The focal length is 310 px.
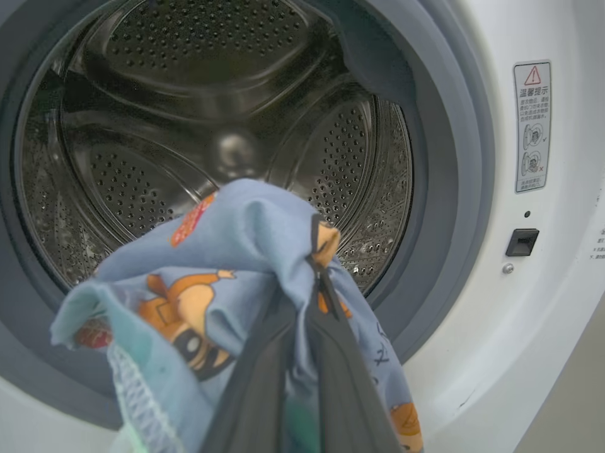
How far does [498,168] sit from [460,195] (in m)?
0.031

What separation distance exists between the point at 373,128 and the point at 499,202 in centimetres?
36.2

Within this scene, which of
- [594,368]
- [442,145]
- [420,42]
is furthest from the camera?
[594,368]

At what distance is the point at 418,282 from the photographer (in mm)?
239

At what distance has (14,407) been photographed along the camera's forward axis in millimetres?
189

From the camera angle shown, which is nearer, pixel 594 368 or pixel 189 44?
pixel 189 44

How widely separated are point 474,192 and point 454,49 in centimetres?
8.6

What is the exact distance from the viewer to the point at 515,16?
15.4 centimetres

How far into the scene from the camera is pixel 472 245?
0.702ft

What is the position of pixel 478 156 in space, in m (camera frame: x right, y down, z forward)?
(0.107, -0.042, 0.185)

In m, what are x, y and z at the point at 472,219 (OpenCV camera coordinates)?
(0.112, -0.004, 0.203)

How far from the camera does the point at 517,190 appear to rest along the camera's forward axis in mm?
205

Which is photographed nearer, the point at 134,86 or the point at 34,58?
the point at 34,58

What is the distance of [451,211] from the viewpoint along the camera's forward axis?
0.678 ft

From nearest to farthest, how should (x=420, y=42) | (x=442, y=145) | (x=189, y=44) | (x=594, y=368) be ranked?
(x=420, y=42) < (x=442, y=145) < (x=189, y=44) < (x=594, y=368)

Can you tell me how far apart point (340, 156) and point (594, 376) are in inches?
30.80

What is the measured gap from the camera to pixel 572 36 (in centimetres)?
16.2

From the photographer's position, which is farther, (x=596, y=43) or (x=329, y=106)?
(x=329, y=106)

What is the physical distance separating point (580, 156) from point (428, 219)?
4.13 inches

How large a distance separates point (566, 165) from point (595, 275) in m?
0.100

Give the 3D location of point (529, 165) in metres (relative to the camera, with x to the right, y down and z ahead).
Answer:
(0.149, -0.040, 0.198)

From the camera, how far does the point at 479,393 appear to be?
26.4 cm

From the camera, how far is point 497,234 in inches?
8.57
